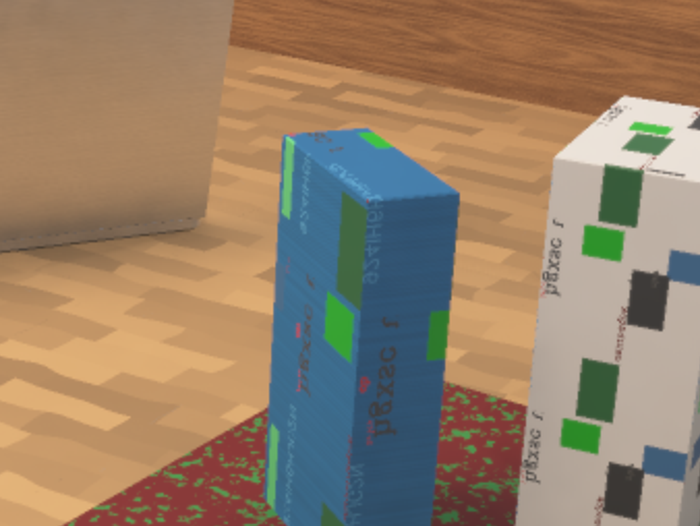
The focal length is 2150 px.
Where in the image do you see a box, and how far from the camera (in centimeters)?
(640, 353), 78.7 centimeters

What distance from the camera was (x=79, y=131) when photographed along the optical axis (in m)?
1.13

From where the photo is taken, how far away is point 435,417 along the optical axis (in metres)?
0.81

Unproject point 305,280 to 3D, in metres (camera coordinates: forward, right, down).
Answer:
(0.830, -0.017, 0.007)

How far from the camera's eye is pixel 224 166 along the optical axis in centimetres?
130.5

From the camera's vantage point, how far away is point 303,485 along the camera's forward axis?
85.1 centimetres

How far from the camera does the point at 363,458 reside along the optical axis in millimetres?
808

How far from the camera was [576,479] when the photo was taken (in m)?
0.81

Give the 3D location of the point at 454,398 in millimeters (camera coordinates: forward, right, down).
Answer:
(1003, 49, 63)

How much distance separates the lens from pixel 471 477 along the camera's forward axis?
0.93 metres

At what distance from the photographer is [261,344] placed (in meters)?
1.05
